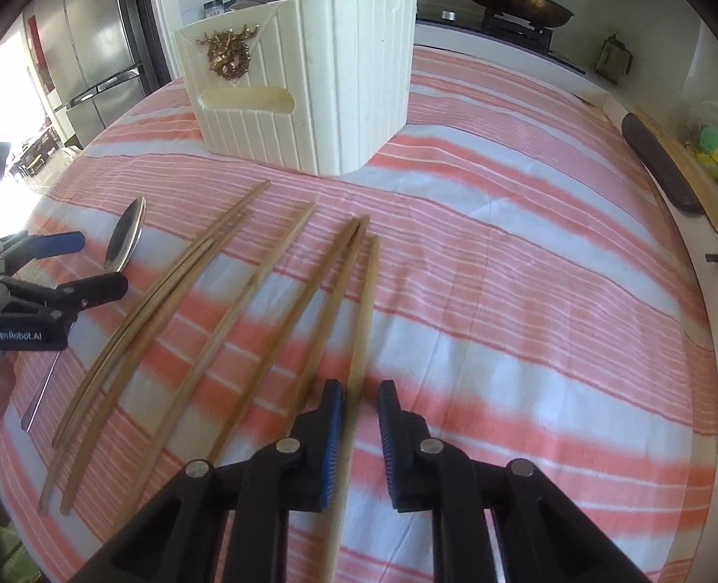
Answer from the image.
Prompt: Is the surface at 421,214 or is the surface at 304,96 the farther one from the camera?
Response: The surface at 421,214, I'd say.

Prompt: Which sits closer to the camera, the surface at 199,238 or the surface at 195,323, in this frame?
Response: The surface at 195,323 is closer to the camera.

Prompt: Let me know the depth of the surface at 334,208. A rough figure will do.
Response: 18 cm.

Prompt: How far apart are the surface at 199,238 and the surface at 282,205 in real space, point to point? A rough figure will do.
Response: Estimated: 6 cm.

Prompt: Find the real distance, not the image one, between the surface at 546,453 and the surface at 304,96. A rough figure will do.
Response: Roughly 22 cm in a straight line.

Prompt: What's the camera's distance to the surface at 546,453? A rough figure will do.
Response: Estimated at 10 cm.

